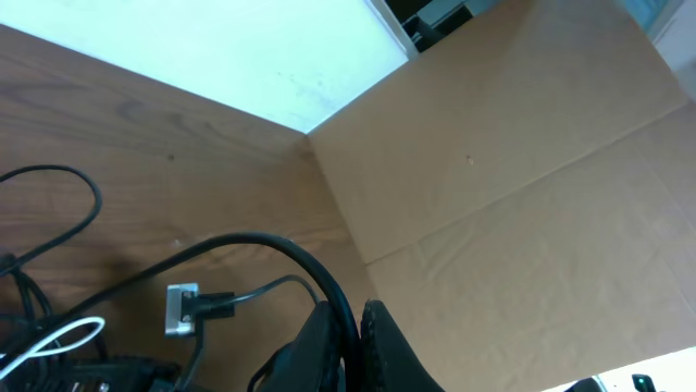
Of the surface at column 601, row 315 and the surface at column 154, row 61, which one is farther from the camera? the surface at column 601, row 315
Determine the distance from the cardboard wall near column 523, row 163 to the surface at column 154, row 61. around 76.4 cm
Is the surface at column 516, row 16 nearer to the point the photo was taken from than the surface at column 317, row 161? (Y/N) Y
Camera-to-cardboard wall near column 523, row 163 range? around 79.1 cm
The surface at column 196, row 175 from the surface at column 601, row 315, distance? around 83.9 cm
